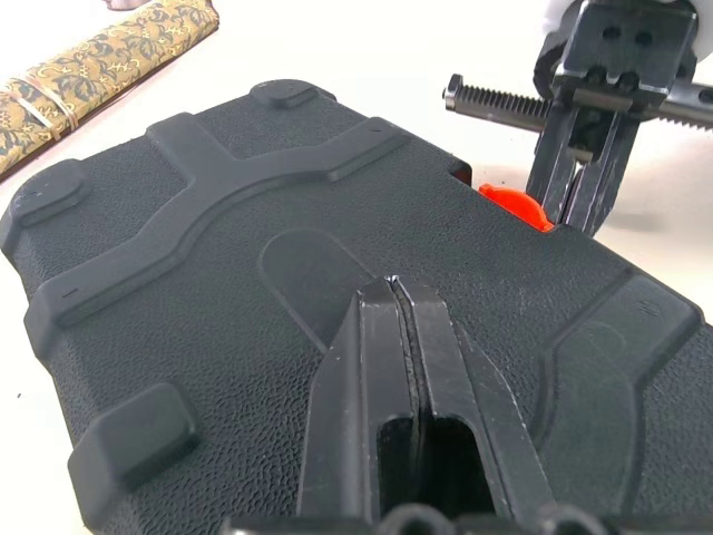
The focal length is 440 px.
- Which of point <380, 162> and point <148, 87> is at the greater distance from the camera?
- Point <148, 87>
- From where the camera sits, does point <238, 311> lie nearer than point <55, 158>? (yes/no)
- Yes
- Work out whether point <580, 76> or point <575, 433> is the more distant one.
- Point <580, 76>
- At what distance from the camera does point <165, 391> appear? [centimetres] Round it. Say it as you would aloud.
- Ten centimetres
